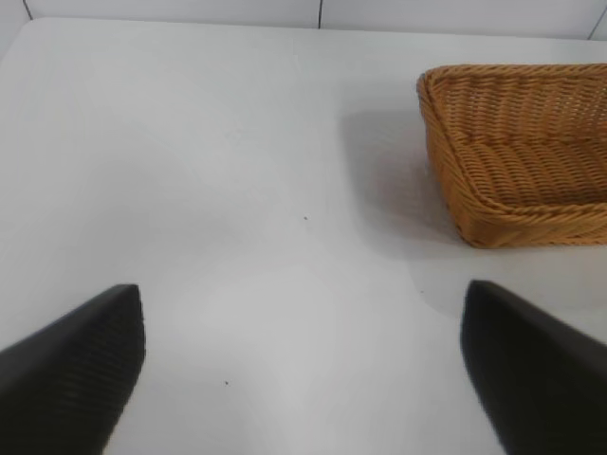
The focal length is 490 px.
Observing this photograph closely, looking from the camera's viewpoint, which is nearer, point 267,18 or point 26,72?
point 26,72

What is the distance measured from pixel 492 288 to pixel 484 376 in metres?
0.020

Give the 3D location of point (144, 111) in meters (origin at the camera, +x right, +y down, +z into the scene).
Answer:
(-0.185, -0.116, 0.553)

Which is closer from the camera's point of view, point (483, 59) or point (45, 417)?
point (45, 417)

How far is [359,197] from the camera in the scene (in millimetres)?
492

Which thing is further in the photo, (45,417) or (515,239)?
(515,239)

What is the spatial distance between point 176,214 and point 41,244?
0.117 meters

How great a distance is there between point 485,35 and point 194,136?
0.443 metres

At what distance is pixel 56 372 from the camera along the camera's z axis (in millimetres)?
83

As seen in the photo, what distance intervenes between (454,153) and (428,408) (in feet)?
0.677

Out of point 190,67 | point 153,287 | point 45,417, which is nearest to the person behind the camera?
point 45,417

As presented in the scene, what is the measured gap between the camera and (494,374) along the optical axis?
0.107m

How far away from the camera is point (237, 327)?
15.60 inches

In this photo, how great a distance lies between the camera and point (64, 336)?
0.091 meters

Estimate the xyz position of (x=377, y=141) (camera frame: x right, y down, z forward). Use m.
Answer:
(0.075, -0.081, 0.545)

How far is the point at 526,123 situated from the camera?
531 mm

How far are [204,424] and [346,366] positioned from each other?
0.112m

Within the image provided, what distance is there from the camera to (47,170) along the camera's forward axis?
1.604 feet

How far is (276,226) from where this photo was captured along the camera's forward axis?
0.463 metres

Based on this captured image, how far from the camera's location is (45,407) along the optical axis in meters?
0.080

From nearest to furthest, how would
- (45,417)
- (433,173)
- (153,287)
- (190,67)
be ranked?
(45,417) < (153,287) < (433,173) < (190,67)

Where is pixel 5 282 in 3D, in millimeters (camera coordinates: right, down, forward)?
(-252, 56, 409)

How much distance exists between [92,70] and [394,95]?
365 millimetres
